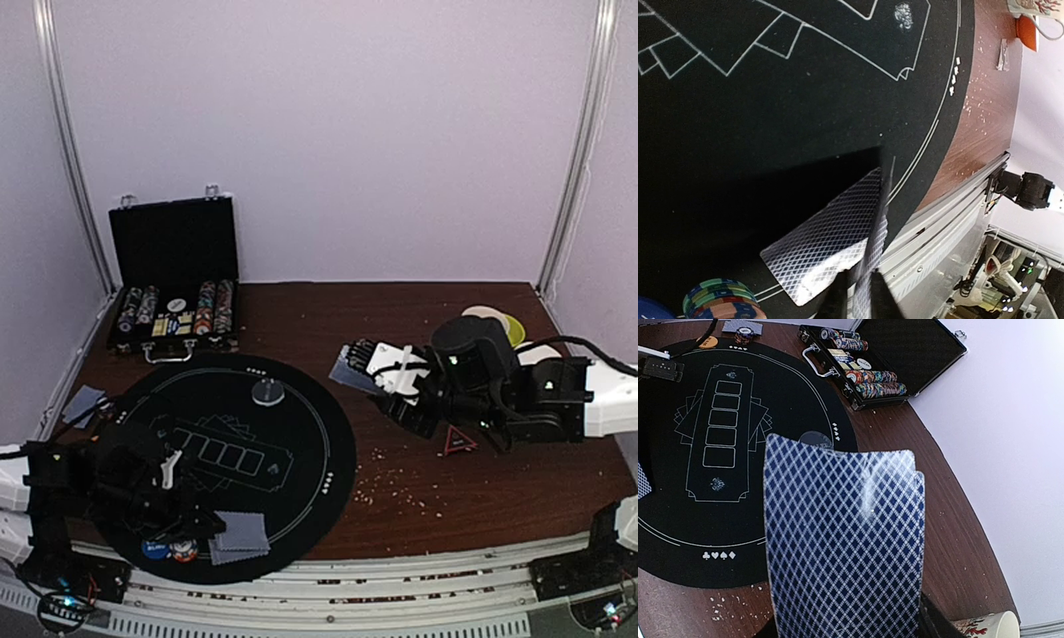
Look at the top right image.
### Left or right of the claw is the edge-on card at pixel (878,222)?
Right

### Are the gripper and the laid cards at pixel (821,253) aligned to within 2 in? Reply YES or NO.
YES

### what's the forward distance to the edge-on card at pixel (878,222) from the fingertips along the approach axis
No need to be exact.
3 cm

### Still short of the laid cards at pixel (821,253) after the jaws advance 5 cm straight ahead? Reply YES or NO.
NO

